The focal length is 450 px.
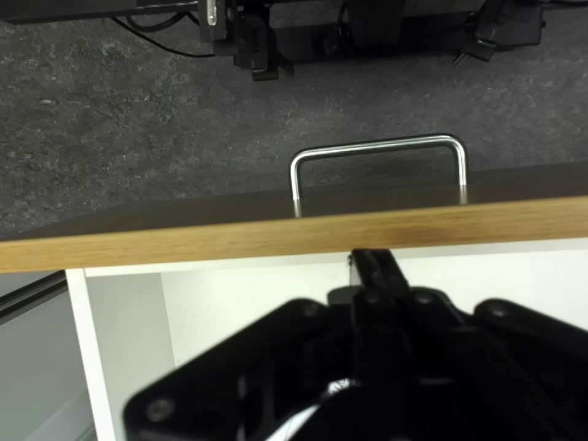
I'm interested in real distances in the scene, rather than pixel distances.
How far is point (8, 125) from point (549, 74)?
1.322m

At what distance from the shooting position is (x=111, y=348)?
0.311 m

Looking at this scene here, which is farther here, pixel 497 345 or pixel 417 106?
pixel 417 106

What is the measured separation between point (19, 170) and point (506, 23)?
1.229 meters

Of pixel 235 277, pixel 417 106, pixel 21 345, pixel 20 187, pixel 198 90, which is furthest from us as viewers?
pixel 20 187

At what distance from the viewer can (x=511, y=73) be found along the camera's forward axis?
0.944 metres

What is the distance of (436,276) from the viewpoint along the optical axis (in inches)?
13.04

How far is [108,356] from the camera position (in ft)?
1.010

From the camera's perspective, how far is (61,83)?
1149 millimetres

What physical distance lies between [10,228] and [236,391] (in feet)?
4.610

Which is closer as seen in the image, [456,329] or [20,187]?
[456,329]

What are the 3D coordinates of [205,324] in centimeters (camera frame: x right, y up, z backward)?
(-7.5, -8.9, -38.1)

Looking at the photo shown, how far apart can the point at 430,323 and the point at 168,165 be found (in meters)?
1.086

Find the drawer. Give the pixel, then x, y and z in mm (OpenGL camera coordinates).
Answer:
(230, 238), at (-32, -9, -226)

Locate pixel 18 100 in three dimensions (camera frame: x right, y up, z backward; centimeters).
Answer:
(-73.1, 31.8, -118.3)

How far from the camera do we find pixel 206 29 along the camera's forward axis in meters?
0.270

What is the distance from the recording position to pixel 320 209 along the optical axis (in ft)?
0.781

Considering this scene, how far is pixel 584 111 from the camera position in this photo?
92.9 cm
